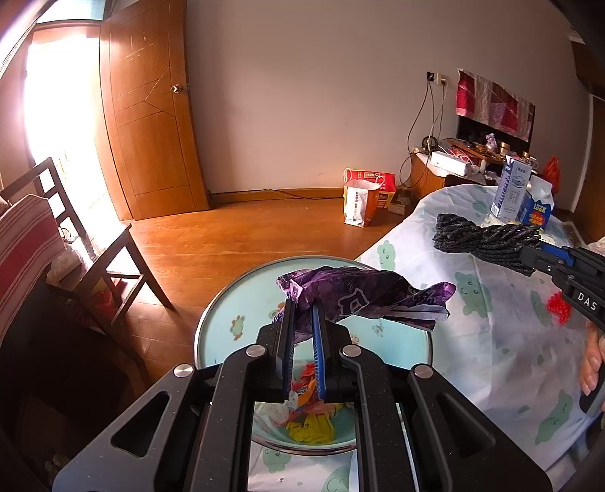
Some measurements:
The z-distance from the camera to the purple wrapper at (363, 297) is 0.141 m.
The distance from the camera to the point at (310, 101) is 1.353 m.
Depth-wise, of the bin at (227, 322) and the point at (408, 88), the nearer is the bin at (227, 322).
The estimated depth of the point at (215, 219) from the camera is 1.592 m.
The distance separating the purple wrapper at (363, 297) and the bin at (227, 322) is roughly 0.169 m.
